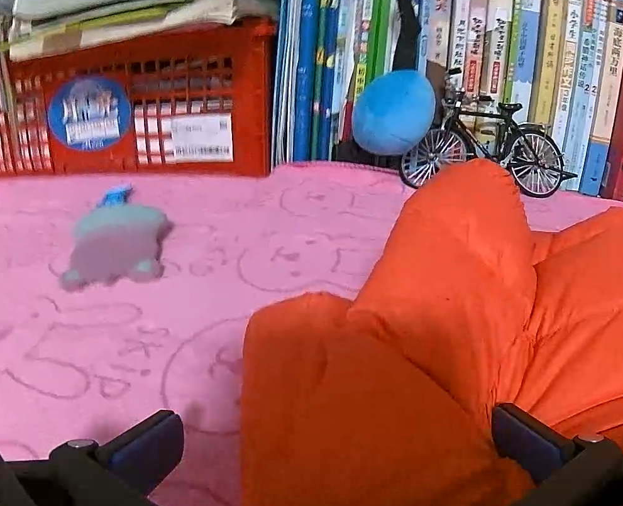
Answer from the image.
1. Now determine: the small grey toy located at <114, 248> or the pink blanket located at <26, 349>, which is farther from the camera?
the small grey toy
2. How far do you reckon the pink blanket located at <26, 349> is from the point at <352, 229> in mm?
214 mm
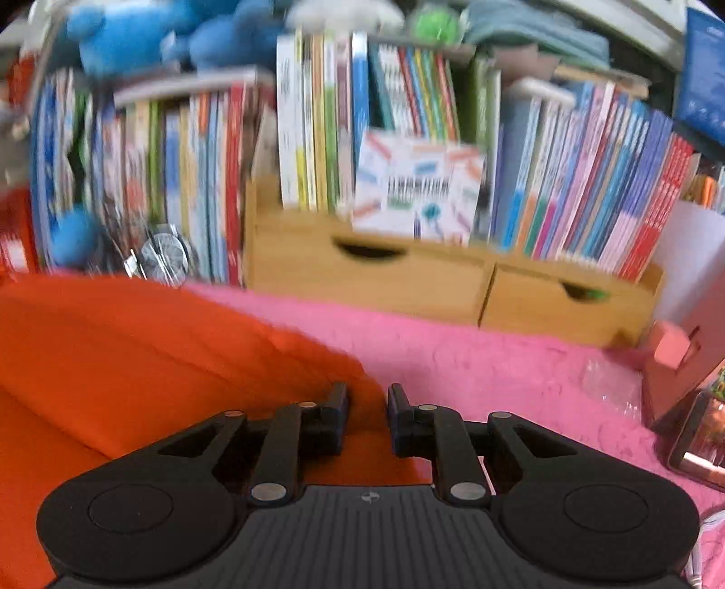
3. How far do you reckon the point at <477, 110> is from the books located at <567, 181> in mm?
121 mm
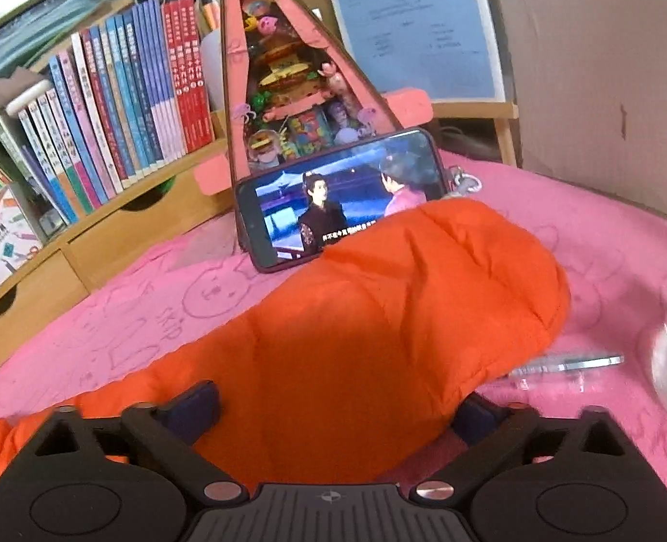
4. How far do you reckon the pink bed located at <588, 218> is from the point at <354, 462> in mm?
235 mm
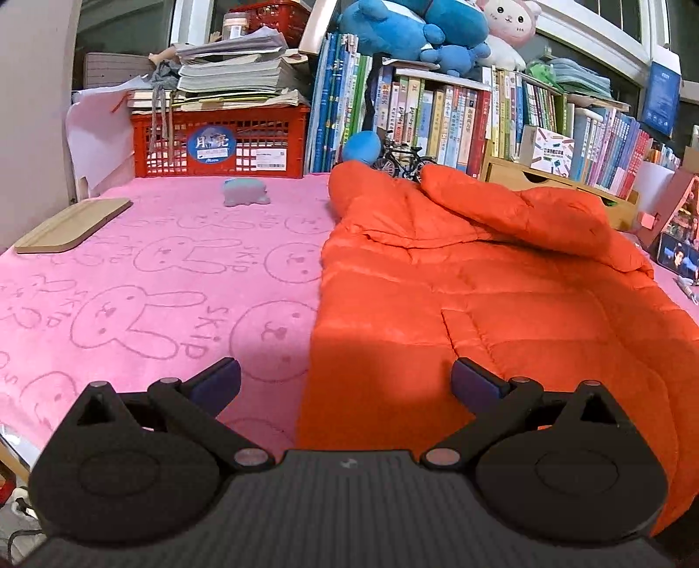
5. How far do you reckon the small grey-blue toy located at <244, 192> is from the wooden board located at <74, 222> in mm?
251 mm
